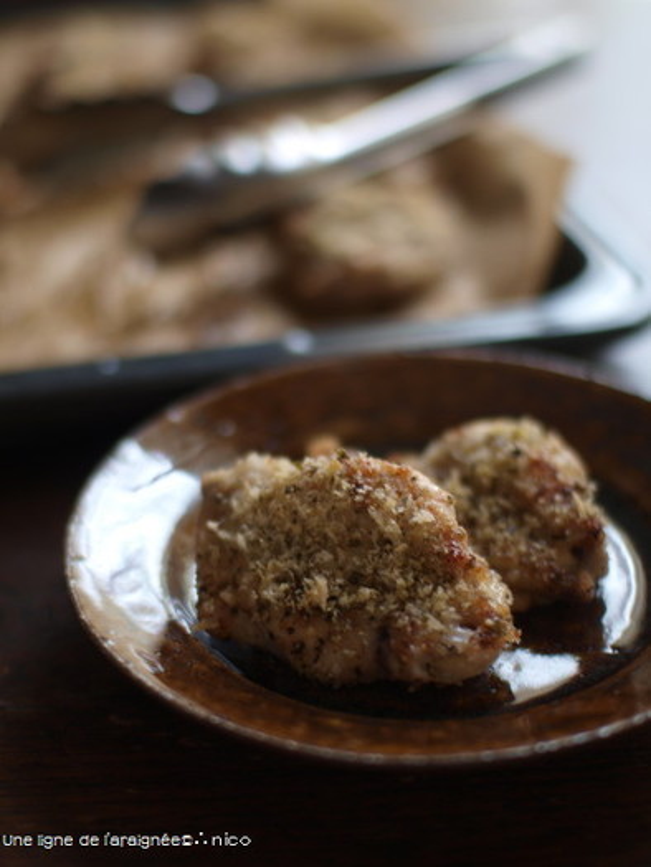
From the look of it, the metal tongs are 672 millimetres from the camera.
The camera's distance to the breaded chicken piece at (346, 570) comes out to 394 millimetres.
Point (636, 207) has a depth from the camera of 681 millimetres.
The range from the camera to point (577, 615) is 409 millimetres.
